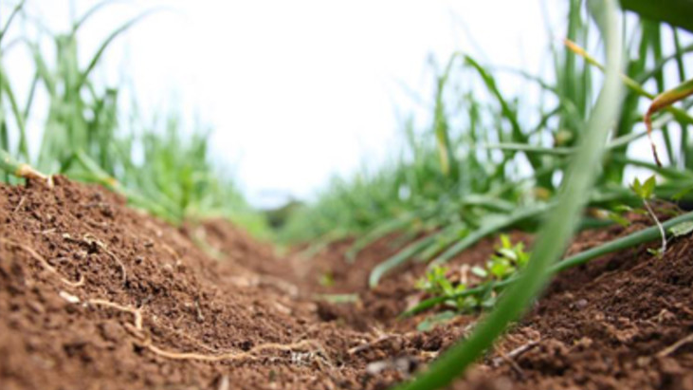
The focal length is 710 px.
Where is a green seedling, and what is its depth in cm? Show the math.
Position in the image: (646, 198)
Endpoints: (639, 178), (663, 255)
Size in pixels = √((663 − 639)² + (255 − 178)²) = 81 px
Physical size ≈ 3.8 cm
Depth = focal length × physical size ÷ size in pixels = 710 × 3.8 ÷ 81 = 33.3 cm
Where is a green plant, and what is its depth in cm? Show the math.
Position in the image: (480, 291)
Endpoints: (418, 326), (527, 252)
Size in pixels = √((527 − 418)² + (326 − 252)²) = 132 px
Physical size ≈ 7.9 cm
Depth = focal length × physical size ÷ size in pixels = 710 × 7.9 ÷ 132 = 42.5 cm
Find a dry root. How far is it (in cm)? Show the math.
Position in the image: (198, 356)
Endpoints: (86, 301), (318, 348)
Size in pixels = √((318 − 86)² + (348 − 301)²) = 237 px
Physical size ≈ 9.4 cm
Depth = focal length × physical size ÷ size in pixels = 710 × 9.4 ÷ 237 = 28.2 cm
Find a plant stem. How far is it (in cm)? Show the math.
Position in the image: (657, 226)
Endpoints: (646, 199), (665, 250)
Size in pixels = √((665 − 646)² + (250 − 199)²) = 54 px
Physical size ≈ 2.6 cm
Depth = focal length × physical size ÷ size in pixels = 710 × 2.6 ÷ 54 = 34.2 cm
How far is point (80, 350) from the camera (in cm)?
24.5
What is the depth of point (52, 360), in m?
0.236
